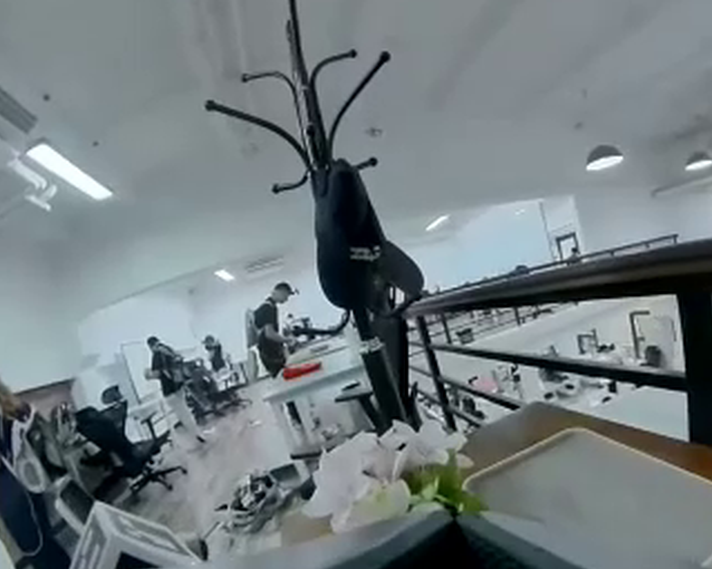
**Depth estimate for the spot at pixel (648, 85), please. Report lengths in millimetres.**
Looks like 3199 mm.

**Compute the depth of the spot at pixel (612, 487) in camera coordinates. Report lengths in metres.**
Close to 0.273 m.

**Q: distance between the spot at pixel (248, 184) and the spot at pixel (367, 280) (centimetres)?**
Around 411.8 cm, point to point.

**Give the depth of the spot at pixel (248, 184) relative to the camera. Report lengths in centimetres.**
Roughly 432.5 cm.

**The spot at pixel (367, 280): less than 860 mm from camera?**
yes

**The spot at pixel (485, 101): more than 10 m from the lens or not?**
no

